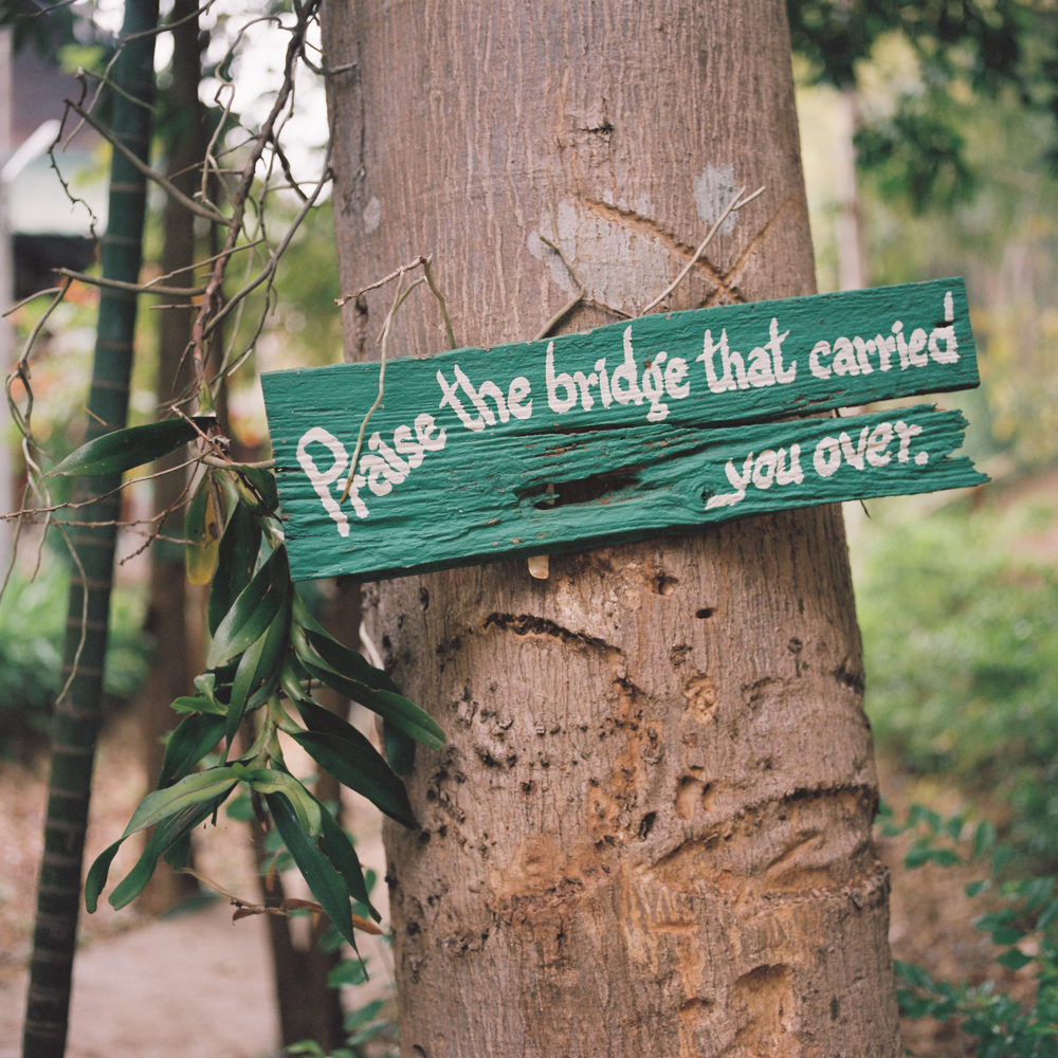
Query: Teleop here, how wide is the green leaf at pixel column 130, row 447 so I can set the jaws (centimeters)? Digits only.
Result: 3.2
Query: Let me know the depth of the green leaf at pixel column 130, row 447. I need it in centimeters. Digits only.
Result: 115.7
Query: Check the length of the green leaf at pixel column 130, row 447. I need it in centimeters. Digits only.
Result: 15.0
